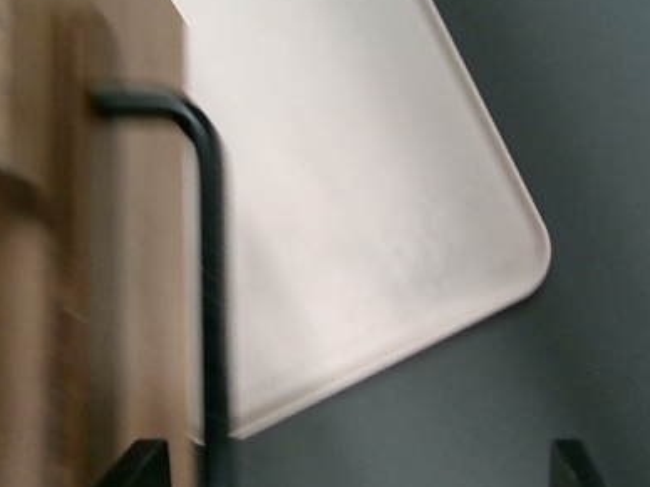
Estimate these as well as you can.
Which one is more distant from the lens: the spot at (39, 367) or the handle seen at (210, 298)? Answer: handle seen at (210, 298)
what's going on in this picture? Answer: it's a blurry close-up of a wooden piece with a black bar handle on the left, next to a flat white tray-like object with rounded corners on a dark grey surface, with dark gripper tips at the bottom edge.
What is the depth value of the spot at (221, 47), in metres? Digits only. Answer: 0.443
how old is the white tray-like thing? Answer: can't tell from the photo
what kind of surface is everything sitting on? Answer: a plain dark grey surface
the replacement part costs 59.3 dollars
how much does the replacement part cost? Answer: 59.3 dollars
